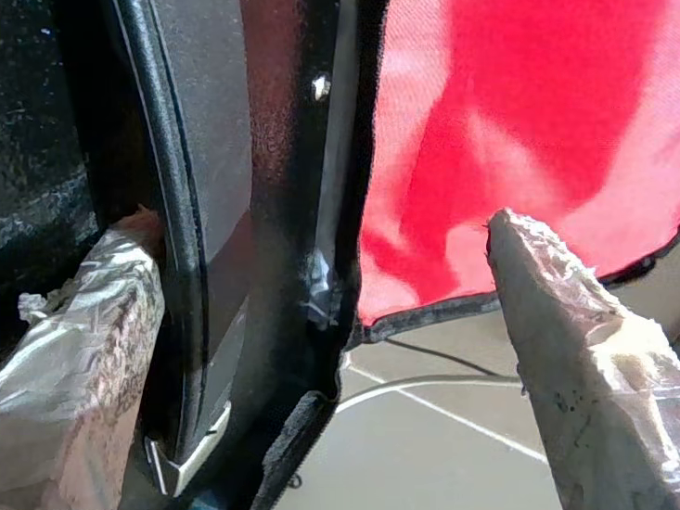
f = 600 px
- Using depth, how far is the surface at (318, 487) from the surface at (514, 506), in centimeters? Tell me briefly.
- About 20 cm.
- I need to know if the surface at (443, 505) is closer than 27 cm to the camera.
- no
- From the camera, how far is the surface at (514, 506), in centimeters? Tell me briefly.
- Depth: 62 cm.
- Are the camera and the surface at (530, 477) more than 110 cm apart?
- no
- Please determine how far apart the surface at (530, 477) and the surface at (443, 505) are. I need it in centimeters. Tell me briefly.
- Just about 9 cm.
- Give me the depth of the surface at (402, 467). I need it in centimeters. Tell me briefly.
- Maybe 65 cm.
